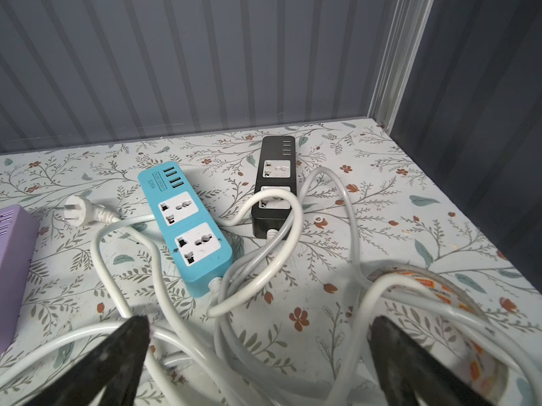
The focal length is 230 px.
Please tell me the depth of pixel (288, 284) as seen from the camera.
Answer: Somewhere near 218 mm.
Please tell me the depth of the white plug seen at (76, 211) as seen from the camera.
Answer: Somewhere near 248 mm.
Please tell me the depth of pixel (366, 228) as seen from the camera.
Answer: Somewhere near 261 mm.
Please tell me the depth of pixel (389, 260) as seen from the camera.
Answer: Somewhere near 233 mm.
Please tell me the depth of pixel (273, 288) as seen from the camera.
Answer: Somewhere near 215 mm.
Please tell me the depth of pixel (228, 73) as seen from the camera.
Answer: Somewhere near 396 mm.
